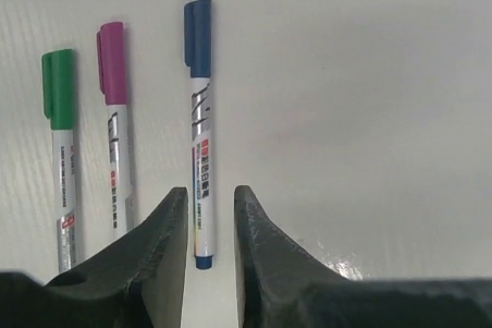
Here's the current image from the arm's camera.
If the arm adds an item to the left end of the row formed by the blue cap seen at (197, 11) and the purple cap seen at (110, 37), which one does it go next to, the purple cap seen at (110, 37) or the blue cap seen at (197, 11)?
the purple cap
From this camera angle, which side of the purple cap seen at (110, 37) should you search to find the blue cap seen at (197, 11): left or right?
right
